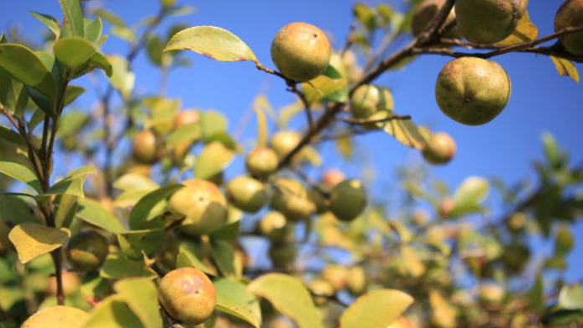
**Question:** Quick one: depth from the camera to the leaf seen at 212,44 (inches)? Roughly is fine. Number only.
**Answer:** 11

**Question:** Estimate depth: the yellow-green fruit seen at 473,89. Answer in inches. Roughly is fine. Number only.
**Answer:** 10

